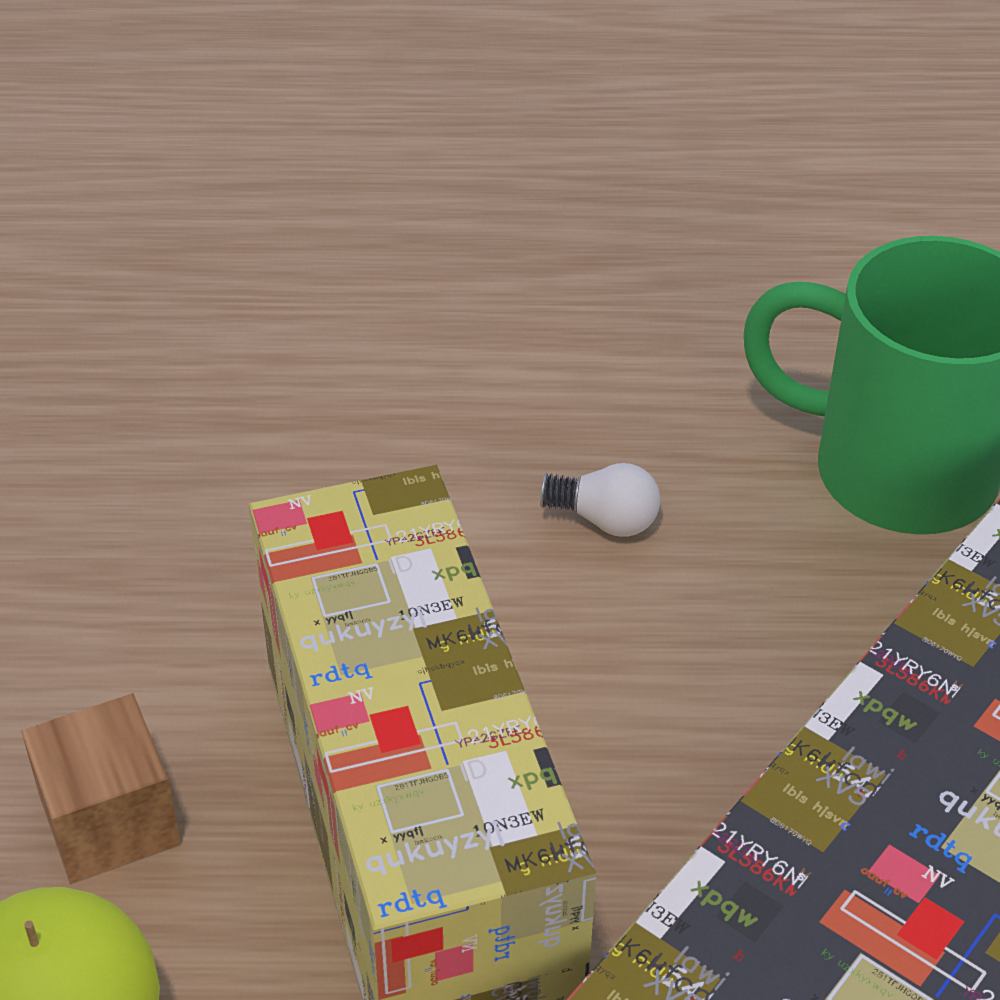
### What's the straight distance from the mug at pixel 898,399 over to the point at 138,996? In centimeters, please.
33.5

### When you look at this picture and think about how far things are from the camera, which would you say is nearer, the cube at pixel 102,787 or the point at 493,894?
point at 493,894

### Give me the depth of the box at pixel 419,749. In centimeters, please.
57.5

